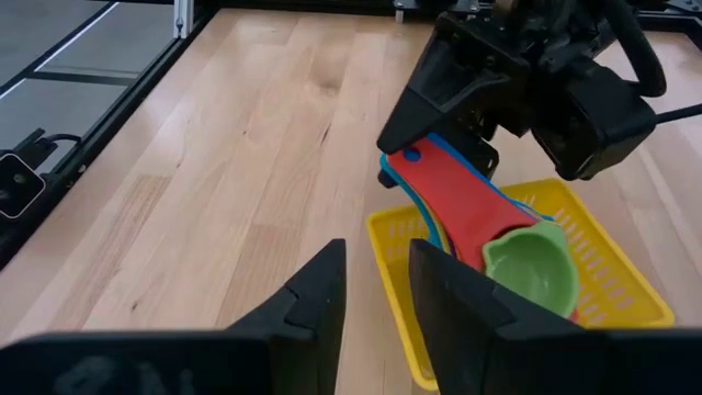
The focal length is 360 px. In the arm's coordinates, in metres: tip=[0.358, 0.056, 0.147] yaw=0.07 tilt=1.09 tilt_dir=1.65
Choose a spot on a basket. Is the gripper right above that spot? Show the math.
Basket: pixel (614, 288)
Going straight down, the gripper lands at: (372, 385)
Error right in the picture: about 0.162 m
Error up in the picture: about 0.052 m
Picture right, in the arm's axes = (cos(yaw), sin(yaw)) = (cos(0.07), sin(0.07)) = (0.998, 0.070)
Picture up, in the arm's axes = (-sin(yaw), cos(yaw)) = (-0.070, 0.998)
Move = error right * picture right + error up * picture up = 0.162 * (0.998, 0.070) + 0.052 * (-0.070, 0.998) = (0.158, 0.063) m
Goal = tip + move = (0.358, 0.056) + (0.158, 0.063) = (0.516, 0.119) m
Length of the move = sqrt(0.158^2 + 0.063^2) = 0.170 m
Lined up (within 0.02 m)? 0.170 >= 0.02, so no
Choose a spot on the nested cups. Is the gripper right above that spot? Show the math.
Nested cups: pixel (482, 219)
Going straight down, the gripper lands at: (372, 385)
Error right in the picture: about 0.055 m
Error up in the picture: about 0.052 m
Picture right, in the arm's axes = (cos(yaw), sin(yaw)) = (cos(0.07), sin(0.07)) = (0.998, 0.070)
Picture up, in the arm's axes = (-sin(yaw), cos(yaw)) = (-0.070, 0.998)
Move = error right * picture right + error up * picture up = 0.055 * (0.998, 0.070) + 0.052 * (-0.070, 0.998) = (0.051, 0.056) m
Goal = tip + move = (0.358, 0.056) + (0.051, 0.056) = (0.409, 0.112) m
Length of the move = sqrt(0.051^2 + 0.056^2) = 0.076 m
Lined up (within 0.02 m)? 0.076 >= 0.02, so no
